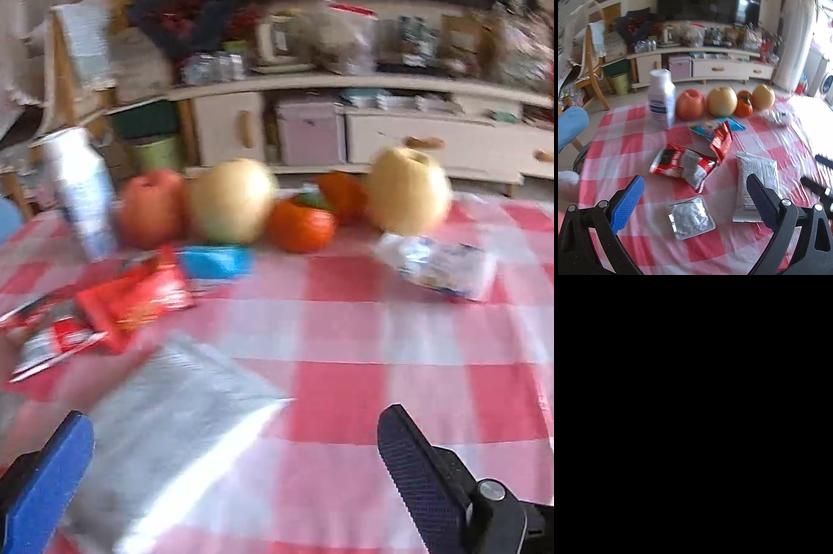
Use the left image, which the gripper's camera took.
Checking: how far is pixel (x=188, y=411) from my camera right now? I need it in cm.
18.3 cm
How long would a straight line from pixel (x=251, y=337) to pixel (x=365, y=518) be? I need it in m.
0.140 m
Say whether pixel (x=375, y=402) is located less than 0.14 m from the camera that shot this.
no
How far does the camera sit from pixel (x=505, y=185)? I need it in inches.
50.7 in
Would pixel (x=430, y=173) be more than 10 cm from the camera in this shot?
yes
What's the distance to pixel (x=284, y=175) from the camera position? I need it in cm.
141.7 cm
